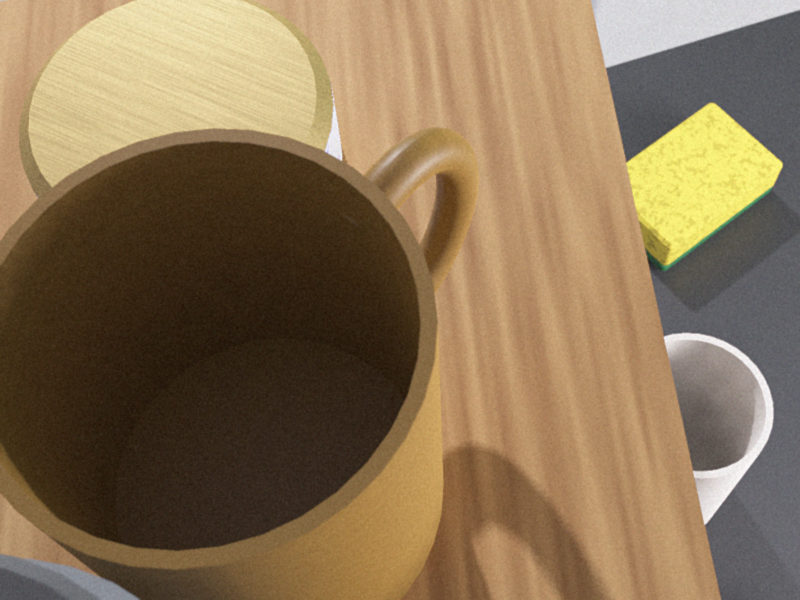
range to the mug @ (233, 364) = 29.7 cm
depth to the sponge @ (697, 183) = 64.5 cm
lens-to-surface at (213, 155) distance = 22.1 cm
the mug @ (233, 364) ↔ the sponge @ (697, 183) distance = 41.9 cm
